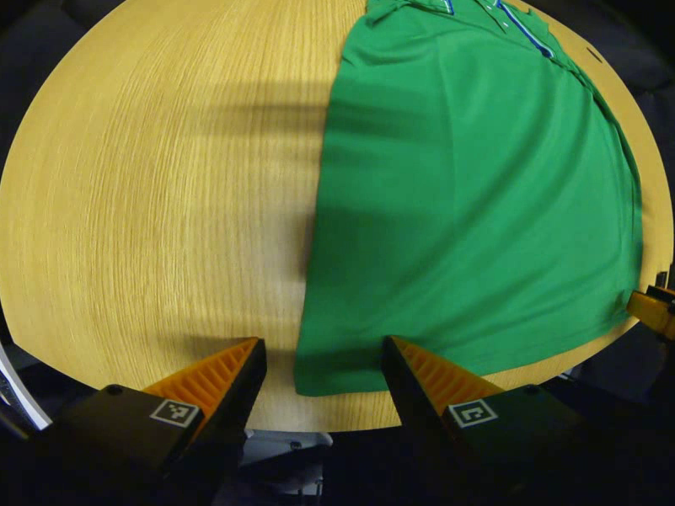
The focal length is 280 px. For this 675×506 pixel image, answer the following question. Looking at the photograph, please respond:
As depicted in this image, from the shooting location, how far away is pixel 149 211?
12.6 cm

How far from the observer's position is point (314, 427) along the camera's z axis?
0.487 ft

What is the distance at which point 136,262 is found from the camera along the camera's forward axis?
5.00 inches

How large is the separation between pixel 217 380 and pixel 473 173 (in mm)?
185

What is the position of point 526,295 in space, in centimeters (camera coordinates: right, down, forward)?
(13.1, 3.6, 15.2)

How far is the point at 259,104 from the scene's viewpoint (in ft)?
0.418

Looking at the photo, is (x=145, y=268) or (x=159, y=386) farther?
(x=145, y=268)

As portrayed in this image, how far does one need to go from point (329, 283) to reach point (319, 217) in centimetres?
3.9

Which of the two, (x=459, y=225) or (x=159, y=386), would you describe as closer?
(x=159, y=386)

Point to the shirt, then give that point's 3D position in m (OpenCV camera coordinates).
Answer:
(467, 175), at (0.078, -0.052, 0.142)

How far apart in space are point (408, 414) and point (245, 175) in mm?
157

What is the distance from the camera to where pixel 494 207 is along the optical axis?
0.145 meters

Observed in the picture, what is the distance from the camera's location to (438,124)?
5.46 inches

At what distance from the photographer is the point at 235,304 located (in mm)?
136

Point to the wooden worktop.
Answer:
[147, 183]

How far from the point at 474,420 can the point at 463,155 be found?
0.507 ft

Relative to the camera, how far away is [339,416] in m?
0.150

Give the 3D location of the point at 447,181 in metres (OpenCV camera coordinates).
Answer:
(0.064, -0.046, 0.142)

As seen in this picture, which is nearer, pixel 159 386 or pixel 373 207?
pixel 159 386
